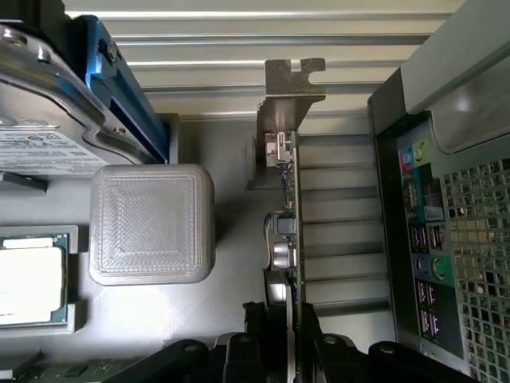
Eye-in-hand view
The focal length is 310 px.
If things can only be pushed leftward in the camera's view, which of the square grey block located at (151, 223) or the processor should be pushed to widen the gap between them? The processor
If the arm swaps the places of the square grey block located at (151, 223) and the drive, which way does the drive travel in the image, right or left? Right
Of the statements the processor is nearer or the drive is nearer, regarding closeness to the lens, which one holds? The drive is nearer
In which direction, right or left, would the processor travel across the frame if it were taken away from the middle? Left
